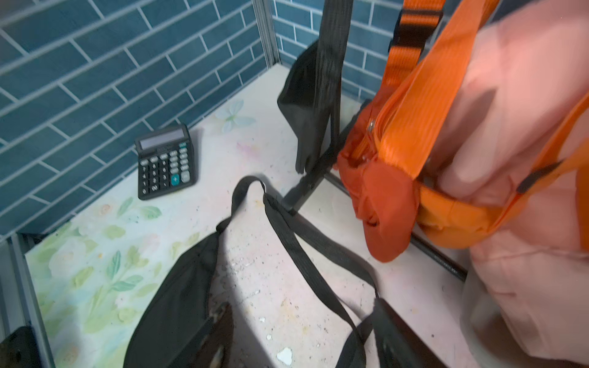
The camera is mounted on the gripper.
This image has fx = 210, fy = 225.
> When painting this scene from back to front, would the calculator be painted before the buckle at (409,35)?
Yes.
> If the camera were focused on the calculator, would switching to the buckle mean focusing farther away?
No.
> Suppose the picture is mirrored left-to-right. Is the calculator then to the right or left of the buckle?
Right.
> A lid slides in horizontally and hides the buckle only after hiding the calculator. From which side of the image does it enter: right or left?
Left.
